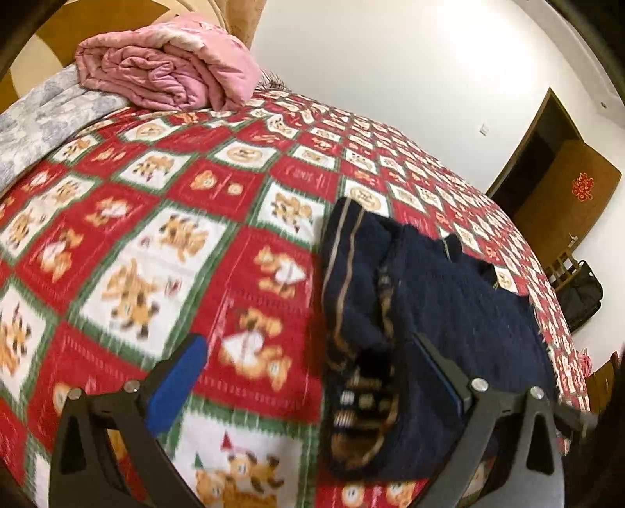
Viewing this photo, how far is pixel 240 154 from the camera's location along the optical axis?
1.007ft

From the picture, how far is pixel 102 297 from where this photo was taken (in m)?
0.121

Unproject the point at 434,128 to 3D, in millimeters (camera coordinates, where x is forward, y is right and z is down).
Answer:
(1549, 1077, -1152)

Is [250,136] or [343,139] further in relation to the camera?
[343,139]

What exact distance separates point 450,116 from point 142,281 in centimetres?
224.1

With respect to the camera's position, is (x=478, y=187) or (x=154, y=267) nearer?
(x=154, y=267)

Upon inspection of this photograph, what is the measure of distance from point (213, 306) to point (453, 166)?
2.346 m

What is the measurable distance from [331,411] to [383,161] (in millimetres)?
573

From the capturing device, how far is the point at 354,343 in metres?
0.139

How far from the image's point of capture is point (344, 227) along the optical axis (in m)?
0.242

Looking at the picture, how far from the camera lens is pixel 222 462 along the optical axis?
0.305 ft

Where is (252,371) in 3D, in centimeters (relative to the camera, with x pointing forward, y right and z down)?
(13.8, -3.3, 6.6)

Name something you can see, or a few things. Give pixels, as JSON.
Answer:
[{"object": "patterned band", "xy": [363, 340]}, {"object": "dark bag", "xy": [582, 293]}, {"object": "grey patterned blanket", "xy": [43, 121]}, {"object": "brown door", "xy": [566, 188]}, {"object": "folded pink quilt", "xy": [164, 74]}]

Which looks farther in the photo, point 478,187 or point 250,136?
point 478,187

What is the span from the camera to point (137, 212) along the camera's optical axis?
188mm

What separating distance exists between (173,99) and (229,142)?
0.756 feet

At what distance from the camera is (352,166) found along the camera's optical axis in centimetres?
42.2

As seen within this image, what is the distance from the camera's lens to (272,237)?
228mm
